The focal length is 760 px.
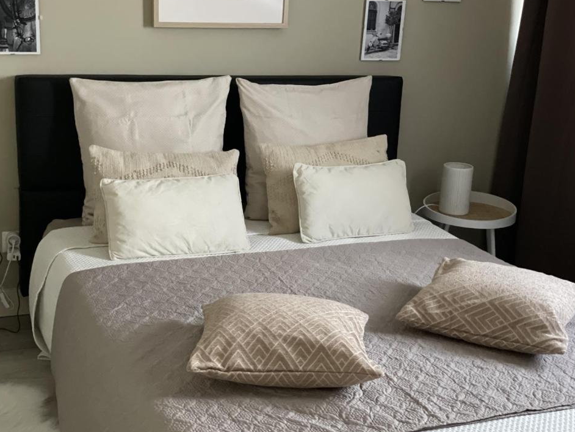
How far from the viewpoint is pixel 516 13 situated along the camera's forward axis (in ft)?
11.4

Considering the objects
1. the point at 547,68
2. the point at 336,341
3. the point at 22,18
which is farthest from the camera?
the point at 547,68

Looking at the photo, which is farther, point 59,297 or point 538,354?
point 59,297

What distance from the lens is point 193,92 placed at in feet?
9.44

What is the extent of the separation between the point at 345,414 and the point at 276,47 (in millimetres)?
1873

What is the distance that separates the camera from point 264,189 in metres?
2.94

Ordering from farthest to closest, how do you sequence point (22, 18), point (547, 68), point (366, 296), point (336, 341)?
point (547, 68), point (22, 18), point (366, 296), point (336, 341)

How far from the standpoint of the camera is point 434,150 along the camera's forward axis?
11.7ft

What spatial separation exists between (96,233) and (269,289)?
2.32 ft

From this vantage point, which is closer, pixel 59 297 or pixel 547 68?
pixel 59 297

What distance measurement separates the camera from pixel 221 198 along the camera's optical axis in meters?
2.61

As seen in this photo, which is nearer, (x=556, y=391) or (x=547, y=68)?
(x=556, y=391)

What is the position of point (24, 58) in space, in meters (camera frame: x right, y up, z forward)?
(-0.98, 0.59, 2.82)

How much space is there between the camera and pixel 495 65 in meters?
3.53

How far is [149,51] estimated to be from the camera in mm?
2974

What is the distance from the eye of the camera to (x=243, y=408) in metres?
1.69

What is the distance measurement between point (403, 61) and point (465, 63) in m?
0.32

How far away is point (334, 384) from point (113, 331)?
0.65 meters

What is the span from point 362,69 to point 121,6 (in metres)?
1.08

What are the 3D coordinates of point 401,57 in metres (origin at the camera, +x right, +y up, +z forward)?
(0.51, 0.70, 3.36)

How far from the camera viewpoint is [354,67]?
331 cm

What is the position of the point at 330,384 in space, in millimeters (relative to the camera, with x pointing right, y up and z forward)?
(99, -389, 1746)

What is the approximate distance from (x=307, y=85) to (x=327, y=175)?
1.59 feet
